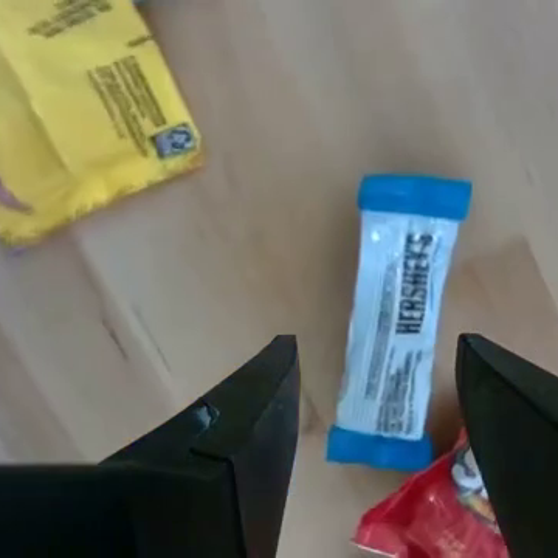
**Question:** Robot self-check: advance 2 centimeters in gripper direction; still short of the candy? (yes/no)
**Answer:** yes

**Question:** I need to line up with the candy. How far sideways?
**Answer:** 0.7 centimeters right or so.

